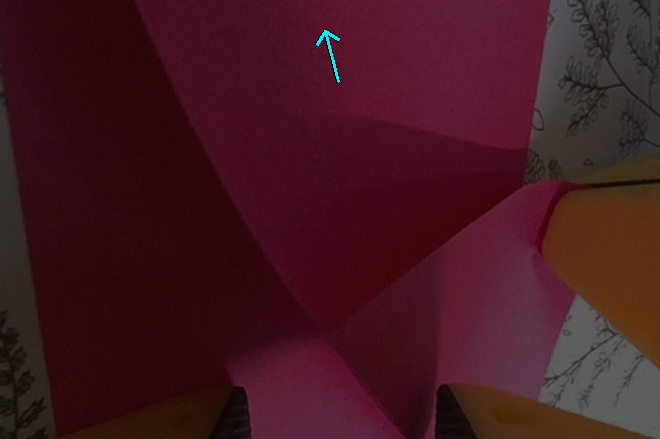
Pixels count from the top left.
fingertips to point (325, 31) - Left 0.3 centimetres; up 5.2 centimetres; forward 1.7 centimetres.
